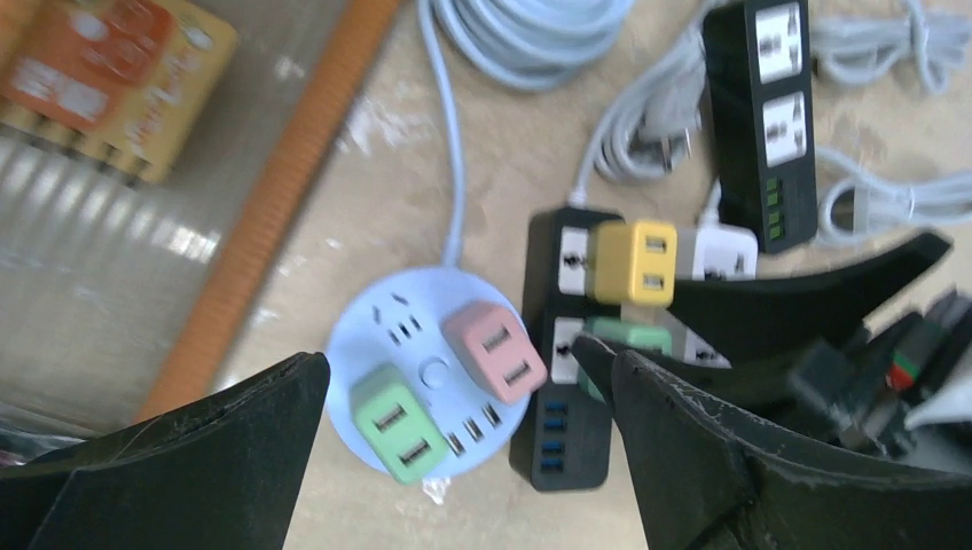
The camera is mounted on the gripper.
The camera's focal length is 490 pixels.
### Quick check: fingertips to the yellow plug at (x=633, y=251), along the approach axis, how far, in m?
0.084 metres in the pointing direction.

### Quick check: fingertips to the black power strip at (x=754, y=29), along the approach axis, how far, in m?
0.207 metres in the pointing direction.

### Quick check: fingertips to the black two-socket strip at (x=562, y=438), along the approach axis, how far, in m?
0.036 metres in the pointing direction.

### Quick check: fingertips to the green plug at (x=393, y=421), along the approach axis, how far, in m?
0.010 metres in the pointing direction.

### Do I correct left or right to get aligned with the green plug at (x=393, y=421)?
Left.

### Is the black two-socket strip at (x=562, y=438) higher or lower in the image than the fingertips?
In the image, the black two-socket strip at (x=562, y=438) appears lower than the fingertips.

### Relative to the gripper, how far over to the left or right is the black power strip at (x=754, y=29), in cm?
15.5 centimetres to the right to line up with the black power strip at (x=754, y=29).

